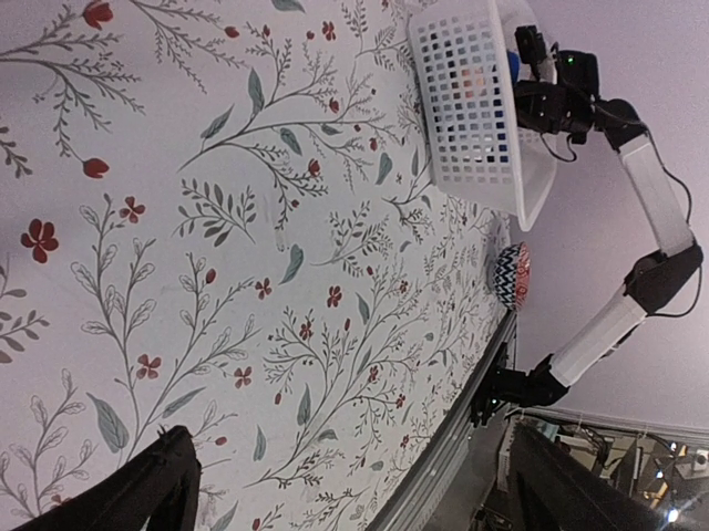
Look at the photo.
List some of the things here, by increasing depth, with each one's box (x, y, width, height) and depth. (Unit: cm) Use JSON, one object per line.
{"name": "white plastic basket", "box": [409, 0, 148, 231], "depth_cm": 29.7}
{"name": "black and white checkered object", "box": [493, 244, 29, 66], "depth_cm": 55.0}

